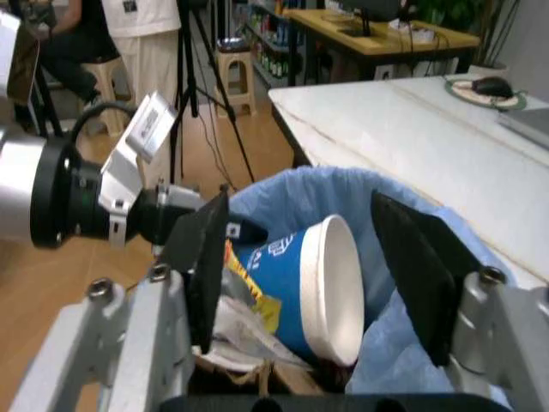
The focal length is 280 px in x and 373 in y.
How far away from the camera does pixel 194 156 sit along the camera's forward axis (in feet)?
7.117

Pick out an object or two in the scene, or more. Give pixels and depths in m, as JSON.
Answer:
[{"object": "yellow wrapper", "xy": [246, 280], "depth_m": 0.237}, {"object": "cup", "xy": [304, 287], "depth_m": 0.203}]

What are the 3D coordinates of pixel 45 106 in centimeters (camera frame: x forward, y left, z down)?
(209.1, 173.9, -58.7)

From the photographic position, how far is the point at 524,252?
15.61 inches

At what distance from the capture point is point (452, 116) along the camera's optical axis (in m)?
0.732

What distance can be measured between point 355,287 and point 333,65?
256.4cm

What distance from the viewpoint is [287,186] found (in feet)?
0.921

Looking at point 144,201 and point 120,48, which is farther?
point 120,48

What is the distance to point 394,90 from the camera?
0.856 meters

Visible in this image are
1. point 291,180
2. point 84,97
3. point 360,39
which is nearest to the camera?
point 291,180

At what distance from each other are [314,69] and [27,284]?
102.23 inches

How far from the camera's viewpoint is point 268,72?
3388 millimetres

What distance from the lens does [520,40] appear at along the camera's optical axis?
2217 mm

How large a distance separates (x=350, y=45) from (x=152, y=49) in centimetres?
97.2

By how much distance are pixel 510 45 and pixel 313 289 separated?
9.961 feet

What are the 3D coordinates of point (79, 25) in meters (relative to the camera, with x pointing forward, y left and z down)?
(2.132, 1.506, -1.069)

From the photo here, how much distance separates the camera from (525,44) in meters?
2.188

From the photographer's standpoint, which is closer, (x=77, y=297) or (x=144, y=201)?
(x=144, y=201)
